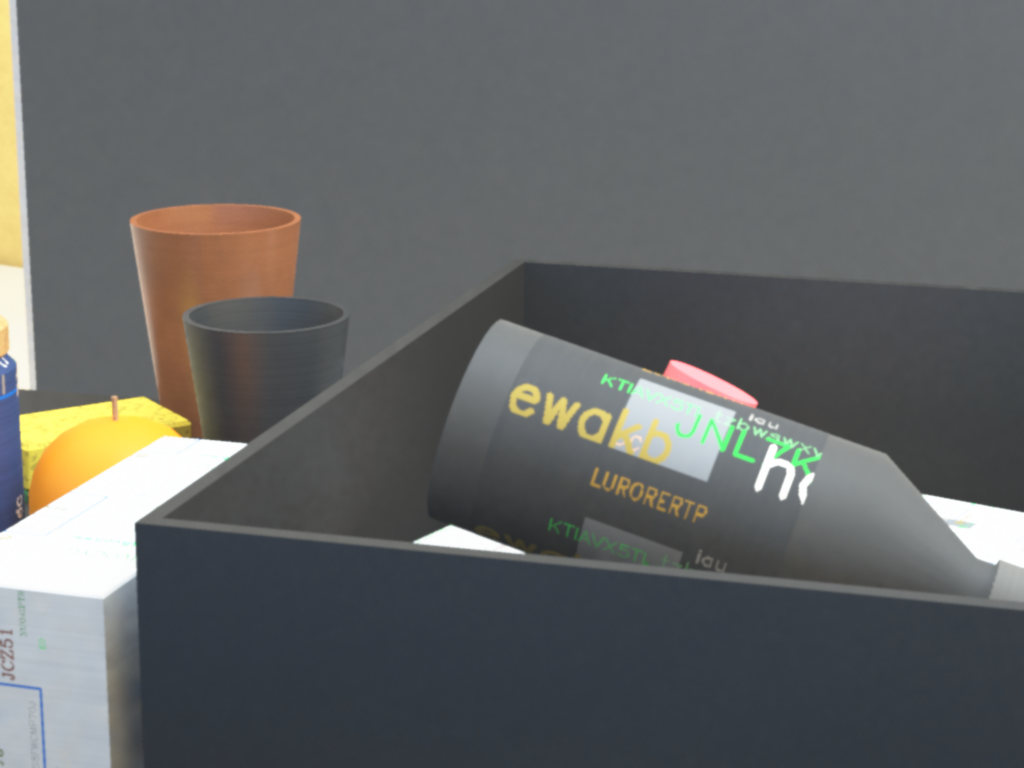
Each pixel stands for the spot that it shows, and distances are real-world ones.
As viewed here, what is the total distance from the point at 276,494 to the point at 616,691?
16.5 centimetres

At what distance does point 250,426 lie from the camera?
1.001 meters

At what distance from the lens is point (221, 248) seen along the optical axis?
110.2cm

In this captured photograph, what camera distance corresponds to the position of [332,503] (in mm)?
765

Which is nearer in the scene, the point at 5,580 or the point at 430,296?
the point at 5,580

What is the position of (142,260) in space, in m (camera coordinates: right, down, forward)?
(-0.190, -0.064, 1.123)

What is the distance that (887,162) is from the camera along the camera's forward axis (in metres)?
1.393

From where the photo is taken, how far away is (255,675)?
62.4 cm

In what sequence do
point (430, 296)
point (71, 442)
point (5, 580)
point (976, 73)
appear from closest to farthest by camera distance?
point (5, 580), point (71, 442), point (976, 73), point (430, 296)

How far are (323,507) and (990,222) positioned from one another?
74.5cm

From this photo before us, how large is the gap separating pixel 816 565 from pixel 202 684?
0.604ft

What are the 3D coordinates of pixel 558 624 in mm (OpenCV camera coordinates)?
(13, 66, 594)

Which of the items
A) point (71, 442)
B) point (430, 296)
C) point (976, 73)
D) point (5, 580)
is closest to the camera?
point (5, 580)

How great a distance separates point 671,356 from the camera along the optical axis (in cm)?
97.9

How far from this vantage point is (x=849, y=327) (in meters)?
0.954

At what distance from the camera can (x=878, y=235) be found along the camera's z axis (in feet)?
4.614

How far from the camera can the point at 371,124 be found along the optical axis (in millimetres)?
1474

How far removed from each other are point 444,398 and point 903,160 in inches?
23.45

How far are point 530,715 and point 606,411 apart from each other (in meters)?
0.107

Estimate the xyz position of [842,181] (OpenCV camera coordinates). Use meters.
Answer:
(0.213, -0.130, 1.404)

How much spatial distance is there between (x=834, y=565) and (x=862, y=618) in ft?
0.258

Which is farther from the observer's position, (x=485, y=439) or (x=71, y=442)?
(x=71, y=442)

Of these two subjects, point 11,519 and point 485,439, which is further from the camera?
point 11,519
